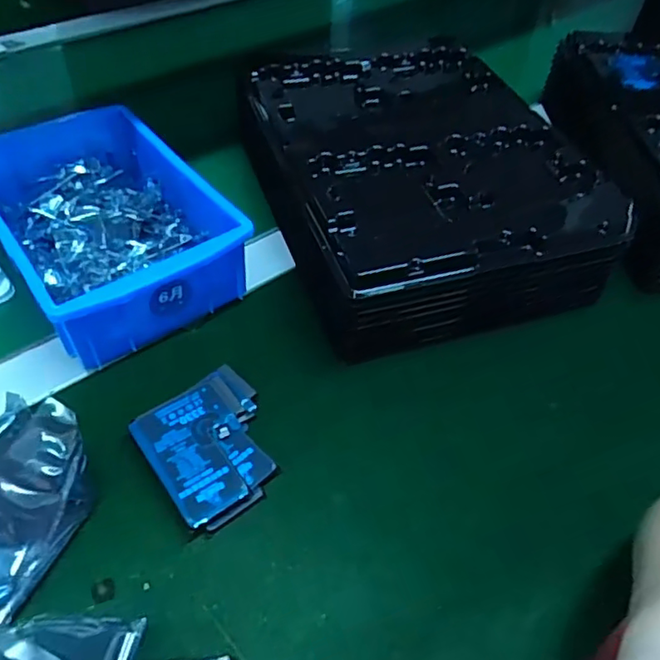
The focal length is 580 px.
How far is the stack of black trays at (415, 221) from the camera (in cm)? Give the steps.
Edges: (301, 276), (628, 198)
Real size ≈ 26.3 cm
Size in the image = √((628 − 301)² + (276 − 198)²) = 336 px
Depth = focal length × real size ÷ size in the image = 580 × 26.3 ÷ 336 = 45.4 cm
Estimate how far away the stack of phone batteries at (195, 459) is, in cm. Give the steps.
Edges: (180, 394), (250, 506)
Real size ≈ 7.5 cm
Size in the image = √((250 − 180)² + (506 − 394)²) = 132 px
Depth = focal length × real size ÷ size in the image = 580 × 7.5 ÷ 132 = 33.0 cm
